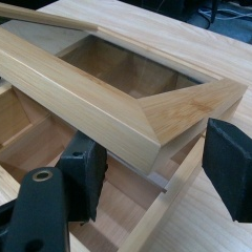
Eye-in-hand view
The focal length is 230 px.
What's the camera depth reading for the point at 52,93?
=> ~0.096 m.
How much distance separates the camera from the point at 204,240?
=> ~0.225 m.
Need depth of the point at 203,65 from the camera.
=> ~0.411 m.
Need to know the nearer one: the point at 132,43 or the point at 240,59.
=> The point at 132,43.
